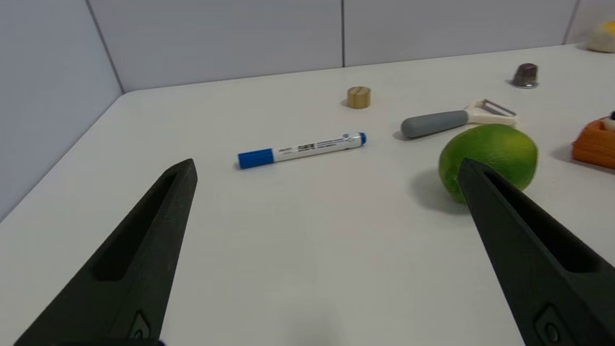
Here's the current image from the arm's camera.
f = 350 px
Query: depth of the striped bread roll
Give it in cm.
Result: Not in the image
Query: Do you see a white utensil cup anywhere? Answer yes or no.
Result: No
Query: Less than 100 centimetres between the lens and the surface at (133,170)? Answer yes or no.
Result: Yes
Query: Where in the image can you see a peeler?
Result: (454,119)
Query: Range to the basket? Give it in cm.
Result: No basket in this image
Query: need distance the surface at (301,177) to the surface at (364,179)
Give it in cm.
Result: 6.4
